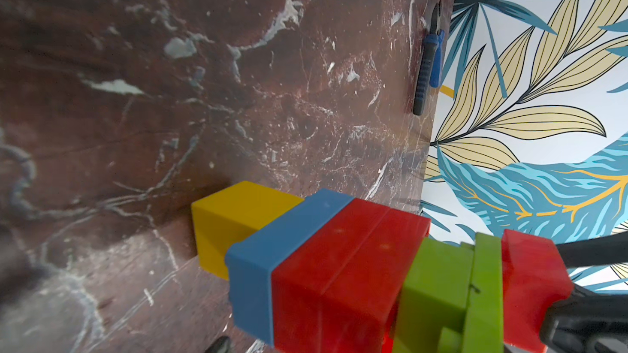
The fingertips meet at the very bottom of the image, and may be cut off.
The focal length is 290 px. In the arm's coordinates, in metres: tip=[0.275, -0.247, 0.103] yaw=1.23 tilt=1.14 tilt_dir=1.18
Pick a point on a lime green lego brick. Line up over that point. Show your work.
Lime green lego brick: at (436, 286)
Spot straight below the gripper: (170, 261)
Error right in the image ≈ 0.017 m
Error up in the image ≈ 0.019 m, ignoring height (the point only appears below the landing spot because of the viewpoint)
Image right, in the arm's axes = (cos(yaw), sin(yaw)) = (cos(1.23), sin(1.23)) = (0.334, 0.942)
Image up, in the arm's axes = (-sin(yaw), cos(yaw)) = (-0.942, 0.334)
Move = error right * image right + error up * image up = 0.017 * (0.334, 0.942) + 0.019 * (-0.942, 0.334) = (-0.012, 0.022) m
New position = tip + move = (0.275, -0.247) + (-0.012, 0.022) = (0.263, -0.225) m
Length of the move = sqrt((-0.012)^2 + 0.022^2) = 0.025 m
Lined up already (within 0.02 m)? 0.025 >= 0.02, so no
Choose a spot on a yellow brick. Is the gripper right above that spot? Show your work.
Yellow brick: at (232, 213)
Spot straight below the gripper: (170, 261)
Error right in the image ≈ 0.018 m
Error up in the image ≈ 0.019 m
Image right, in the arm's axes = (cos(yaw), sin(yaw)) = (cos(1.23), sin(1.23)) = (0.334, 0.942)
Image up, in the arm's axes = (-sin(yaw), cos(yaw)) = (-0.942, 0.334)
Move = error right * image right + error up * image up = 0.018 * (0.334, 0.942) + 0.019 * (-0.942, 0.334) = (-0.012, 0.023) m
New position = tip + move = (0.275, -0.247) + (-0.012, 0.023) = (0.263, -0.224) m
Length of the move = sqrt((-0.012)^2 + 0.023^2) = 0.026 m
Lined up (within 0.02 m)? 0.026 >= 0.02, so no
